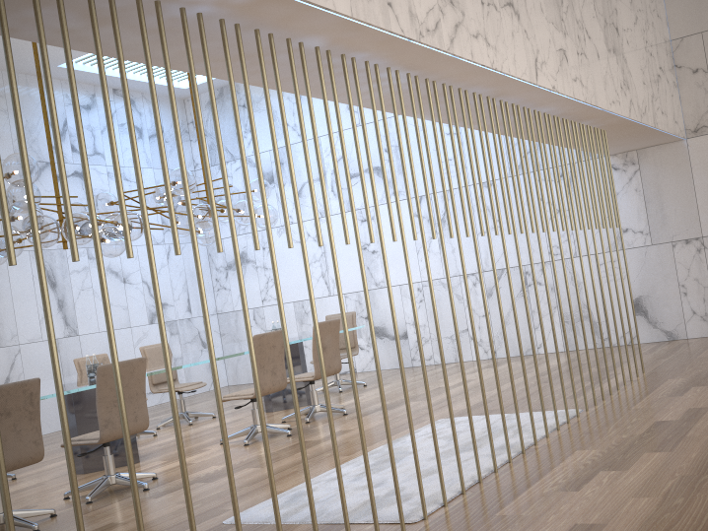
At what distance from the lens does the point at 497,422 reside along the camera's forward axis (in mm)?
7027

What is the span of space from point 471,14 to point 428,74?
44 cm

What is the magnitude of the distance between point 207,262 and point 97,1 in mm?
11766

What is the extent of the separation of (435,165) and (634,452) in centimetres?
792

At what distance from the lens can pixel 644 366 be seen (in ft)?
29.7

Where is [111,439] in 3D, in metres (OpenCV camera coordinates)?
(-1.82, 1.31, 6.57)

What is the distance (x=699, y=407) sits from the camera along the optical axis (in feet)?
21.0

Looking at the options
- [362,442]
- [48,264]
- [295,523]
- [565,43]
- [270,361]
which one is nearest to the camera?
[362,442]

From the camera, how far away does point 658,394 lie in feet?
23.7

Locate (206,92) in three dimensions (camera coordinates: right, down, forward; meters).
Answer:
(-2.50, -2.94, 14.92)

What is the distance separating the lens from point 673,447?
5248mm

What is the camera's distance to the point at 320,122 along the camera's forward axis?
45.1 ft

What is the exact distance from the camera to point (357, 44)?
15.0 ft

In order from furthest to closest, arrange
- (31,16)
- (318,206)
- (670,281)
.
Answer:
1. (318,206)
2. (670,281)
3. (31,16)

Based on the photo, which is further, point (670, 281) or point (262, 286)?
point (262, 286)

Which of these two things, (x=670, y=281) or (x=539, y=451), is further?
(x=670, y=281)

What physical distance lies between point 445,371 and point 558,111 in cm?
344

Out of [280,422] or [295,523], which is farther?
[280,422]

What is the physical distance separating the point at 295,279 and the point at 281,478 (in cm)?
804

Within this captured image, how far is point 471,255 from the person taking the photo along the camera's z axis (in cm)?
1253

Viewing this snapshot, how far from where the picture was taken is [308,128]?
13875 mm

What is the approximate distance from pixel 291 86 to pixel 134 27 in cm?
154

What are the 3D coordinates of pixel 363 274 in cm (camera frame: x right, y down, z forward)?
(5, 4, 436)
